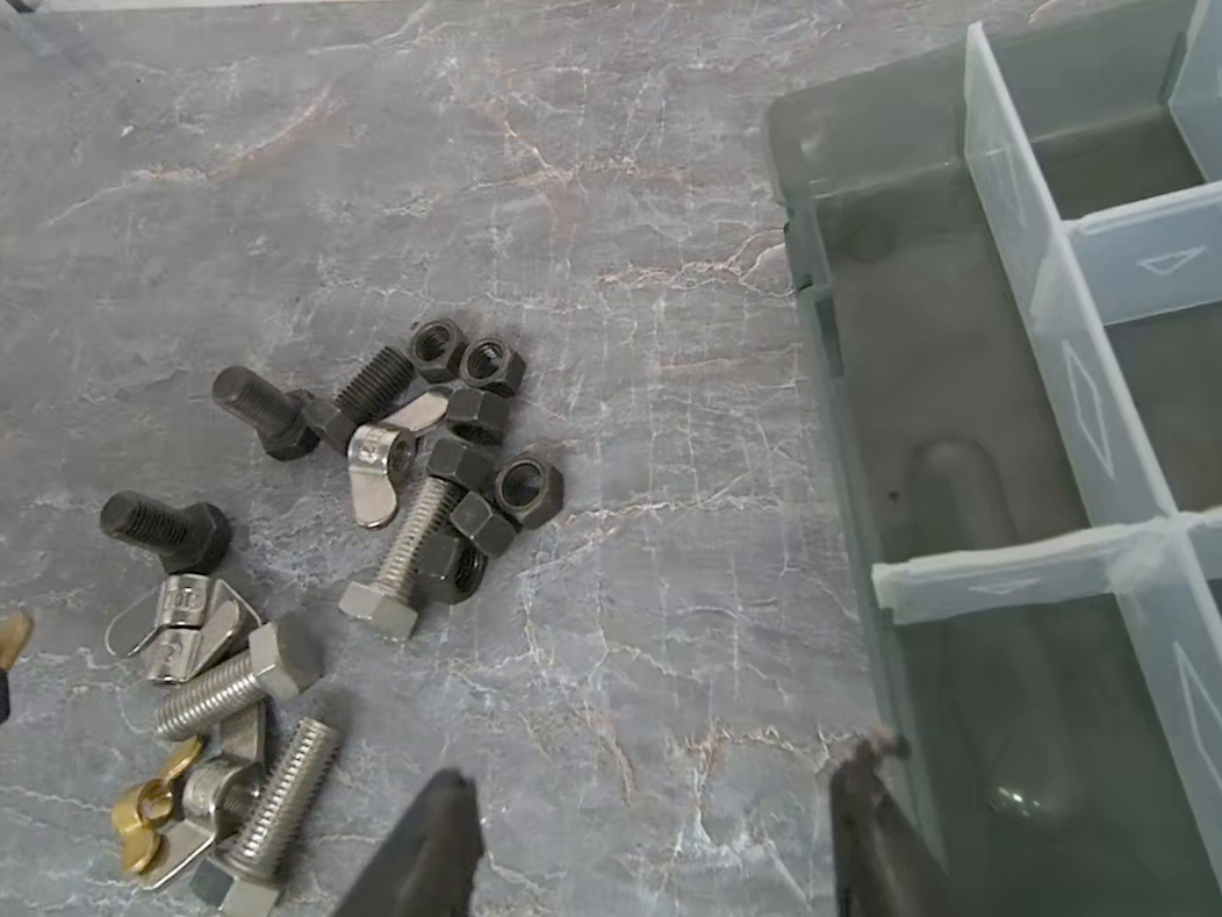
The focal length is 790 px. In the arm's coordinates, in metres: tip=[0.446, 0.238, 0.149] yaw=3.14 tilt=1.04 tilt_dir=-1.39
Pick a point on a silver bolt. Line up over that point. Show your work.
Silver bolt: at (278, 817)
Where the gripper would land: (796, 845)
Error right in the picture ~ -0.152 m
Error up in the picture ~ 0.010 m
Picture right, in the arm's axes = (cos(yaw), sin(yaw)) = (cos(3.14), sin(3.14)) = (-1.000, 0.002)
Picture up, in the arm's axes = (-sin(yaw), cos(yaw)) = (-0.002, -1.000)
Move = error right * picture right + error up * picture up = -0.152 * (-1.000, 0.002) + 0.010 * (-0.002, -1.000) = (0.152, -0.010) m
Target = tip + move = (0.446, 0.238) + (0.152, -0.010) = (0.598, 0.228) m
Length of the move = sqrt(0.152**2 + (-0.010)**2) = 0.152 m
Lined up to begin with (within 0.02 m)? 0.152 >= 0.02, so no
